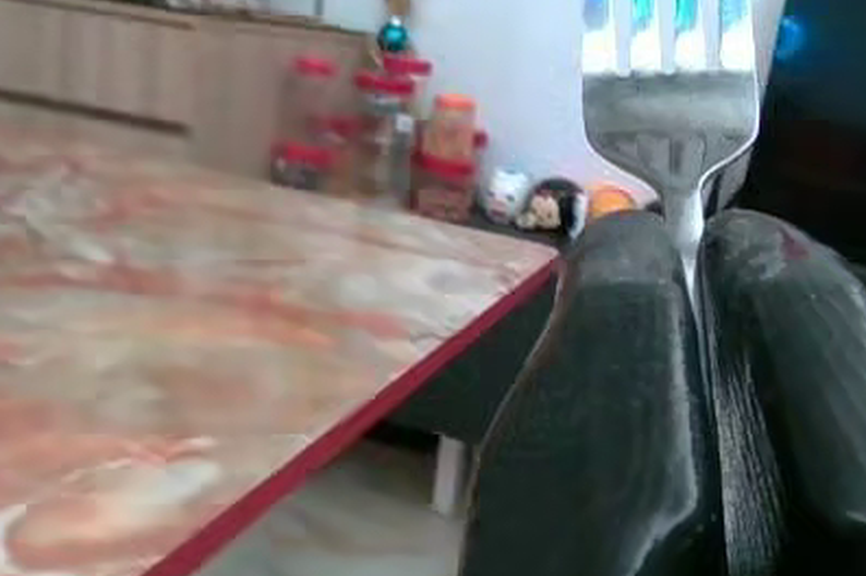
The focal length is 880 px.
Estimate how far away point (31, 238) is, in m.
0.648
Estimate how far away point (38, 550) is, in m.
0.303
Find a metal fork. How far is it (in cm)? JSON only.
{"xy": [677, 125], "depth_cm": 11.2}
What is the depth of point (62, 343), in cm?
47.3
